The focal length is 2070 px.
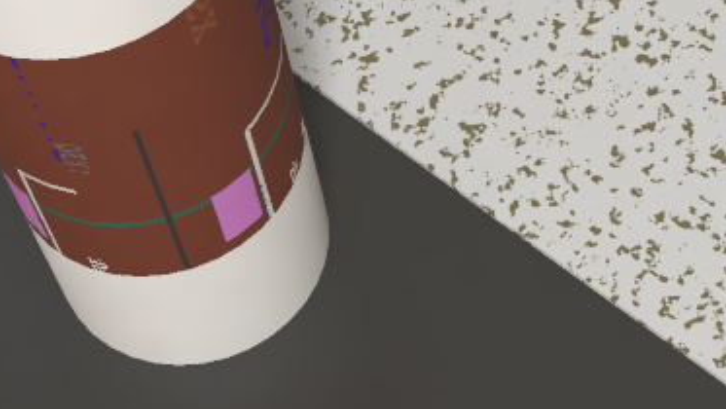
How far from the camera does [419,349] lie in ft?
1.419

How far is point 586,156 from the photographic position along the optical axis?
45.0 centimetres

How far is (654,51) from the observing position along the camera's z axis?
0.461m

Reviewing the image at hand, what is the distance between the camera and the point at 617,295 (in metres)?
0.432
